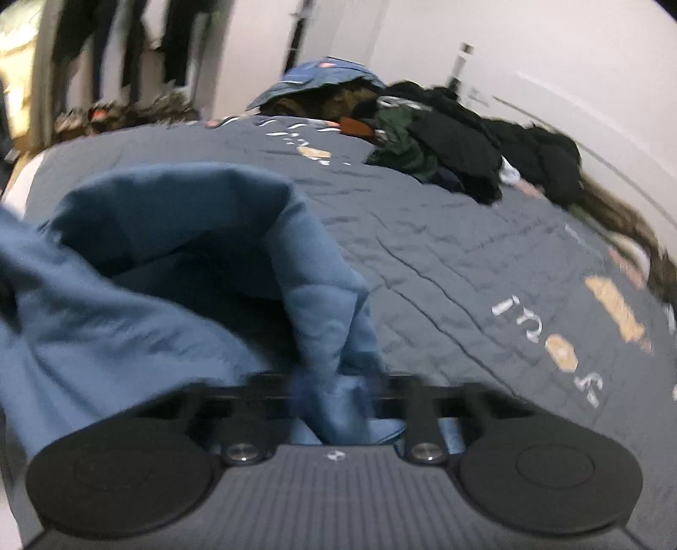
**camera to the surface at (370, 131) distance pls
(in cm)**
It's 77.1 cm away.

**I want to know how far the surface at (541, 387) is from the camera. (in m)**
It's about 0.270 m away.

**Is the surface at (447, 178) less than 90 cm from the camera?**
Yes

